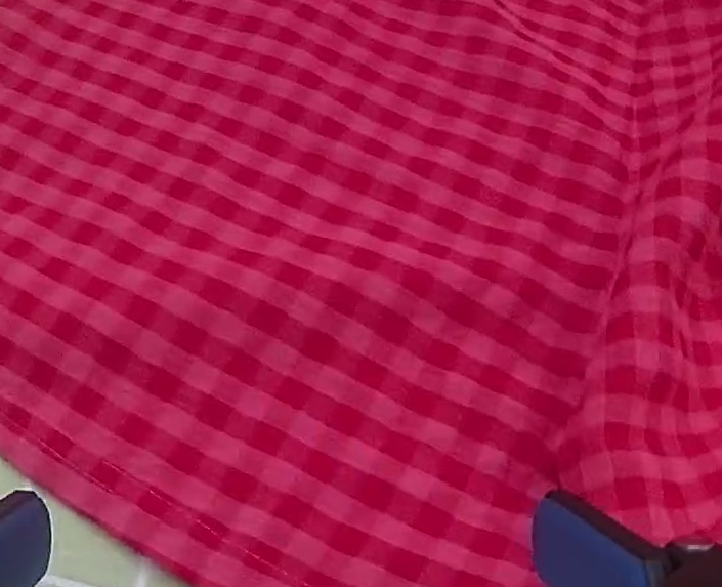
Would you say point x=654, y=130 sits under 40 centimetres away from the camera? Return a boolean.
=> true
What is the distance between the camera and point x=432, y=457?
=> The camera is 20.0 centimetres from point x=432, y=457.
Find the distance between point x=49, y=212 and point x=399, y=19.
=> Around 15.0 centimetres, point to point.
Okay, how far behind point x=28, y=550 does point x=566, y=254 sit?
=> Around 11.8 centimetres deeper.
Which has the larger depth value, point x=49, y=212 or point x=681, y=503?
=> That would be point x=49, y=212.
What distance separates point x=399, y=19 from the camera?
=> Approximately 28.3 centimetres.
